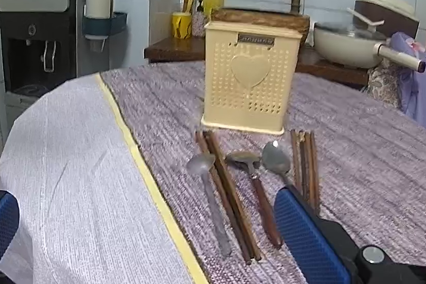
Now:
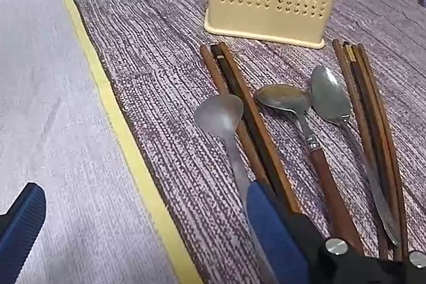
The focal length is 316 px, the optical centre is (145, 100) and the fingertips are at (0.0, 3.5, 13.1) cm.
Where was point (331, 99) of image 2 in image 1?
[274, 158]
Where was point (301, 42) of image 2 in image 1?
[266, 131]
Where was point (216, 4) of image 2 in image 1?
[208, 106]
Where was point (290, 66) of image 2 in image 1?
[254, 144]
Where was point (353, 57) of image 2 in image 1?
[303, 139]
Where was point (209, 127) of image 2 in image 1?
[194, 169]
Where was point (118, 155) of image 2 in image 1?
[140, 178]
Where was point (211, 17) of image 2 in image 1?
[205, 115]
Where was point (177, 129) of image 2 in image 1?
[175, 170]
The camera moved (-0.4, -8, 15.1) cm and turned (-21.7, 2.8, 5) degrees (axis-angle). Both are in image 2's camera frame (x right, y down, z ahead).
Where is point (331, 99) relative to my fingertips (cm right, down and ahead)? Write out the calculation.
Same point in image 1: (274, 158)
Lens distortion: too large to triangulate
Depth by eye ≈ 21.7 cm
Right of the camera ≈ 14.5 cm
Down from the camera ≈ -0.1 cm
From the fingertips = (right, down, depth) − fingertips = (14.5, -0.1, 21.7) − (0.0, 3.5, 13.1) = (14.5, -3.6, 8.6) cm
Is that point where the fingertips would close? no
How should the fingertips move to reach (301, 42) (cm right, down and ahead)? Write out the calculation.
Same point in image 1: (266, 131)
Lens distortion: too large to triangulate
Depth by eye ≈ 29.3 cm
Right of the camera ≈ 16.0 cm
Down from the camera ≈ -5.9 cm
From the fingertips = (right, down, depth) − fingertips = (16.0, -5.9, 29.3) − (0.0, 3.5, 13.1) = (16.0, -9.4, 16.2) cm
Is that point where the fingertips would close? no
